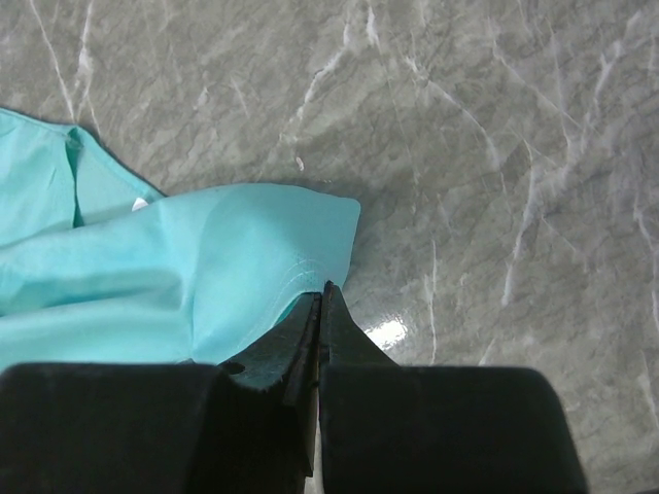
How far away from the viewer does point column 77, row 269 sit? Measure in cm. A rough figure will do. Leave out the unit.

32

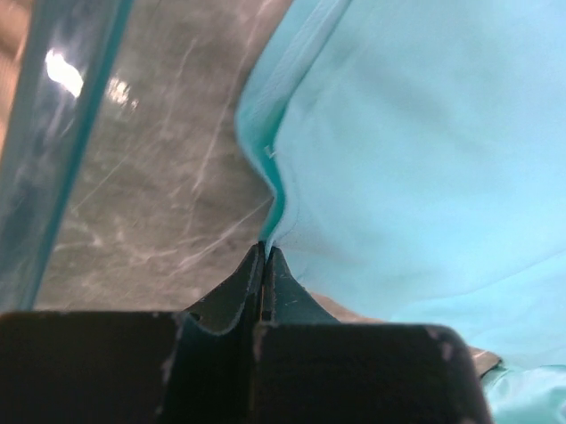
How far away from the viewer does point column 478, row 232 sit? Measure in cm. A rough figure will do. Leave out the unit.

23

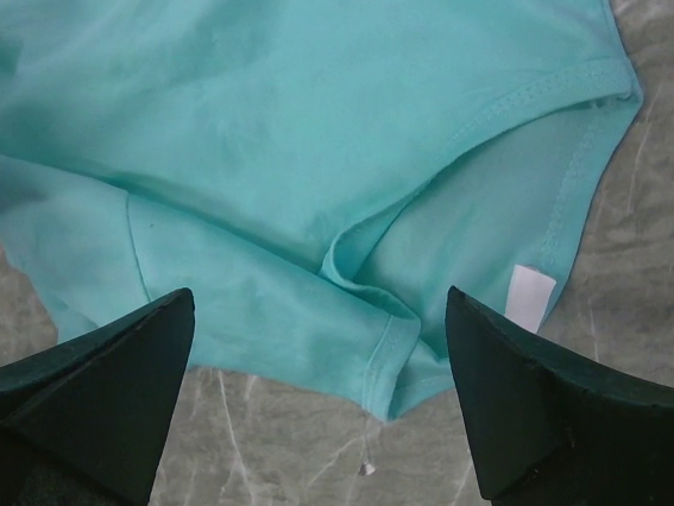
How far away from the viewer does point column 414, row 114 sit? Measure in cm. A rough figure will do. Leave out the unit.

22

